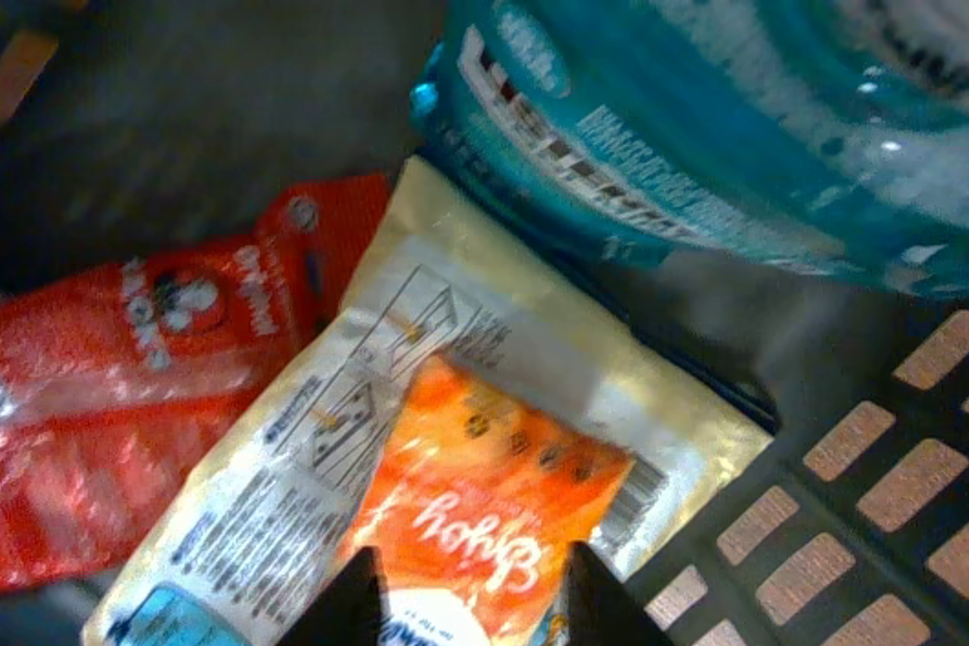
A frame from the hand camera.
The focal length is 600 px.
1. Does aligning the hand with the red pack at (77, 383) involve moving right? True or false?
False.
